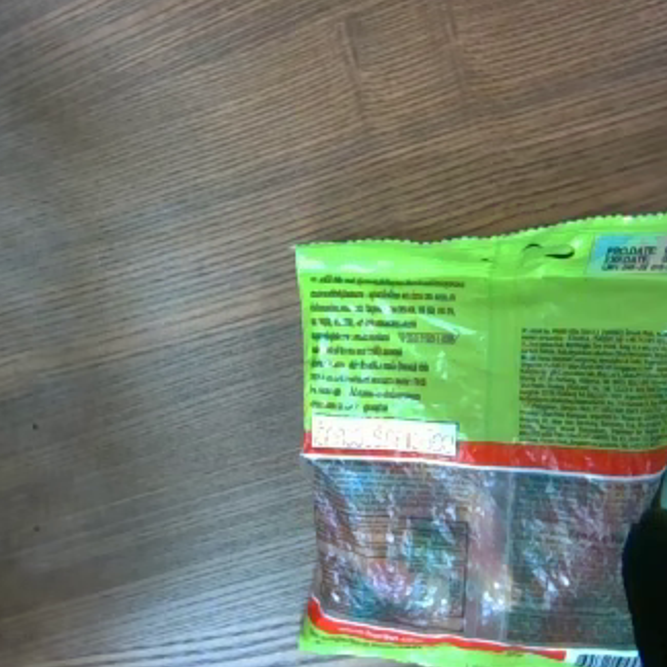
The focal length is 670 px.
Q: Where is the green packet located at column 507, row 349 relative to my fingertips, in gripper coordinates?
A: 0.069 meters right, 0.035 meters down, 0.120 meters forward
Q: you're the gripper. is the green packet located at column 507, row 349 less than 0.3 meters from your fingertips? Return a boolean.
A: true
